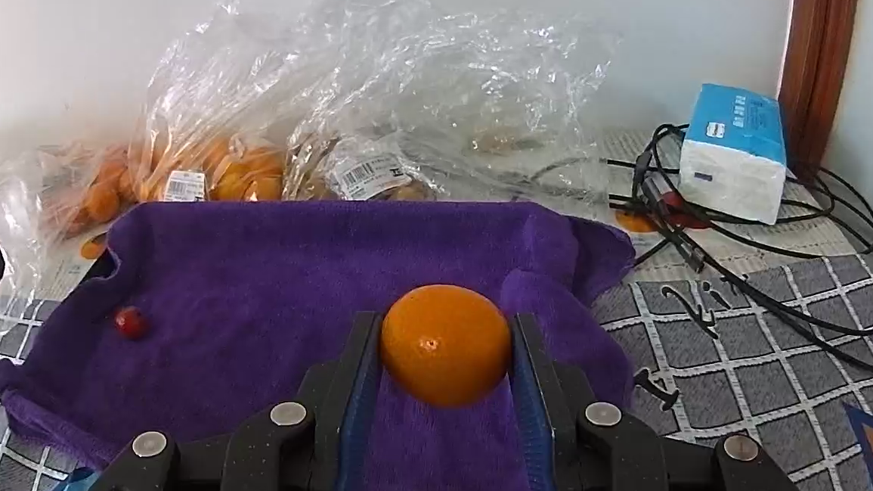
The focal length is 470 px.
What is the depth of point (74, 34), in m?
0.39
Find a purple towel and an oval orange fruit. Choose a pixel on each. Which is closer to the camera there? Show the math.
Purple towel: pixel (249, 294), depth ≈ 29.4 cm
Oval orange fruit: pixel (446, 342), depth ≈ 9.9 cm
Depths: 9.9 < 29.4
Closer: oval orange fruit
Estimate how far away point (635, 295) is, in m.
0.27
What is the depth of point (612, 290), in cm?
26.9
